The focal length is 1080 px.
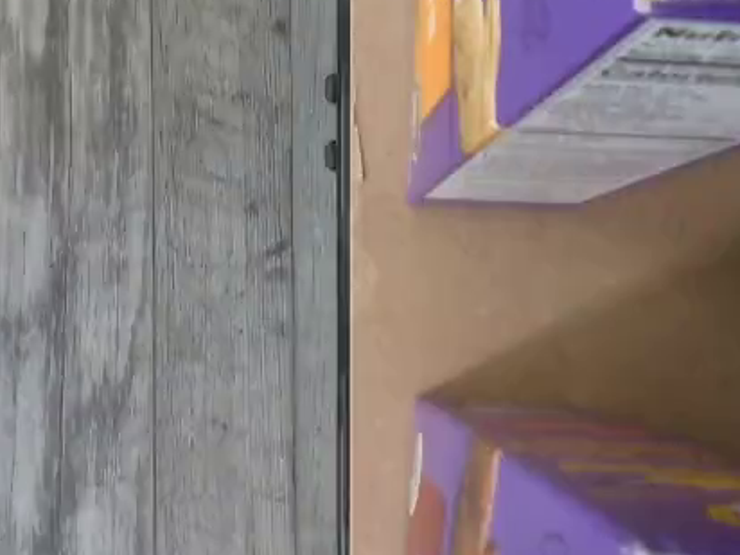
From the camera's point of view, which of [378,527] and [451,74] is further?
[378,527]

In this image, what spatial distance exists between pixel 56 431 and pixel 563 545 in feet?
0.84

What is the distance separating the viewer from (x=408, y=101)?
0.31 metres

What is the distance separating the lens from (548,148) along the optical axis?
0.19 m

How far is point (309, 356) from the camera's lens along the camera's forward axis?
372mm

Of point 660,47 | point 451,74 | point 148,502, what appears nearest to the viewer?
point 660,47

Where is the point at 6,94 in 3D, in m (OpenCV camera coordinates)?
(-0.121, -0.061, 0.364)

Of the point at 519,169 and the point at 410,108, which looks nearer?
the point at 519,169

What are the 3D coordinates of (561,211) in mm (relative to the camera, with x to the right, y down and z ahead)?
(54, -19, 307)

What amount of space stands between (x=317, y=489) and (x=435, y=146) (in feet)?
0.55

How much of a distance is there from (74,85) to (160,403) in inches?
4.36

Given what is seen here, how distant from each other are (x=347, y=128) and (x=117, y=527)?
158 millimetres

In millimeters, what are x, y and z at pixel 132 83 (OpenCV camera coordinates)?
(-81, -66, 369)

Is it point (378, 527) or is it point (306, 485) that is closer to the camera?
point (378, 527)

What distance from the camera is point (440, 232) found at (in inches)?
12.06

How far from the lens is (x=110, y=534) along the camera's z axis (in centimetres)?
36.3

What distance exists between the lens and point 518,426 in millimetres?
230

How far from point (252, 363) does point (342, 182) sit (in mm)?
87

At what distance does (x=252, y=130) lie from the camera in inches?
14.65

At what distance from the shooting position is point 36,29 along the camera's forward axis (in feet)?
1.20

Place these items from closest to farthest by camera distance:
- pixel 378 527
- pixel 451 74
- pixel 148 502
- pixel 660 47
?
1. pixel 660 47
2. pixel 451 74
3. pixel 378 527
4. pixel 148 502

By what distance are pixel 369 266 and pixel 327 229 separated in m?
0.07

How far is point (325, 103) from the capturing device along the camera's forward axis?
375 millimetres
